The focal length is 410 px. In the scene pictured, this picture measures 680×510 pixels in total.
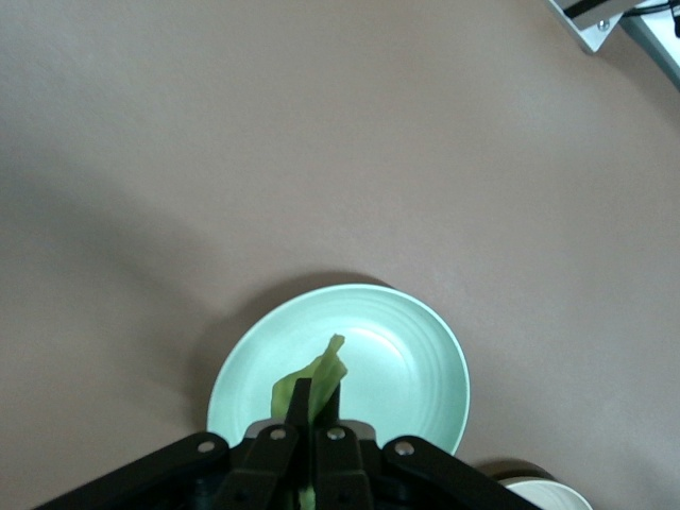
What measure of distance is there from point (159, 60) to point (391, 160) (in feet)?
0.56

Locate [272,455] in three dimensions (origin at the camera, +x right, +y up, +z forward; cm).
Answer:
(-1.9, -5.2, 10.9)

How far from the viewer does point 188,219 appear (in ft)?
0.92

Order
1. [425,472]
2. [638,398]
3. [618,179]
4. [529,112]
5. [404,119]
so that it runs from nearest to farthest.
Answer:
[425,472], [404,119], [529,112], [618,179], [638,398]

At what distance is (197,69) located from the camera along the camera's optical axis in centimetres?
27.0

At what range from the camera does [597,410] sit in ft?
1.27

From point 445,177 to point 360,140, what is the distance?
2.94 inches

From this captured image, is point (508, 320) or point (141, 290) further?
point (508, 320)

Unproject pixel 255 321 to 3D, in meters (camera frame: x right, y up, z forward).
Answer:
(-0.064, -0.045, 0.301)

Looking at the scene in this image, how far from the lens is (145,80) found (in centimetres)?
26.3

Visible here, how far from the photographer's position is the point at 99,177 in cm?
26.3

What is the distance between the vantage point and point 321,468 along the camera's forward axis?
100 mm

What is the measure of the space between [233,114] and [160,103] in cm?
4.6

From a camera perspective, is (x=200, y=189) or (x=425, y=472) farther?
(x=200, y=189)

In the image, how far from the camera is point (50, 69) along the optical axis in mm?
250

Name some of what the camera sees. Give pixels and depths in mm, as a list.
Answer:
- mint plate (425, 362): 322 mm

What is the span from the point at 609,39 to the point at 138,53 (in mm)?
369

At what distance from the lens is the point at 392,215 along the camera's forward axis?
318 mm
